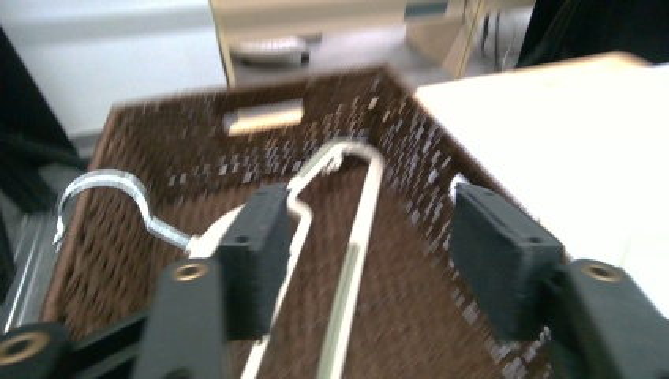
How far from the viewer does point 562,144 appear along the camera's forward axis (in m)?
0.452

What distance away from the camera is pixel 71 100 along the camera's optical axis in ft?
4.032

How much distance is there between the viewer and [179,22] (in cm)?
119.4

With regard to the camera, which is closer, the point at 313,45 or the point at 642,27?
the point at 642,27

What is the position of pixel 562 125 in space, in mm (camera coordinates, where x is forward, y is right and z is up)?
(483, 323, 91)

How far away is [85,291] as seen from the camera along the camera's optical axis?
7.51 inches

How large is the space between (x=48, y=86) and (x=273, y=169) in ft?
4.125

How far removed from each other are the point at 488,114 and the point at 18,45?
139.2 cm

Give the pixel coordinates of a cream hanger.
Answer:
(355,237)

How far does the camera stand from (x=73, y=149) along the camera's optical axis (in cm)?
114.4

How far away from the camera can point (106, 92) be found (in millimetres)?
1254

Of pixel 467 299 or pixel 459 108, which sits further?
pixel 459 108

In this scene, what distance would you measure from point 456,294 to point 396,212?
0.101m

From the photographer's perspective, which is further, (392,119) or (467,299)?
(392,119)

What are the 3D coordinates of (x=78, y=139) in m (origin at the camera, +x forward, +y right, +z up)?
(1.304, -0.988, 0.190)

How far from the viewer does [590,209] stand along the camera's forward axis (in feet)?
1.221

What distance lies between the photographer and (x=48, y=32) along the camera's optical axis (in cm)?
107.9

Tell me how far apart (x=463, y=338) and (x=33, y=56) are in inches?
57.94
